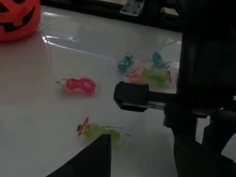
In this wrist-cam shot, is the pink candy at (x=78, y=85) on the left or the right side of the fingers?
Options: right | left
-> left
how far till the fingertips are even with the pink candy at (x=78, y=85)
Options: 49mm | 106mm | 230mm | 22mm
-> 230mm
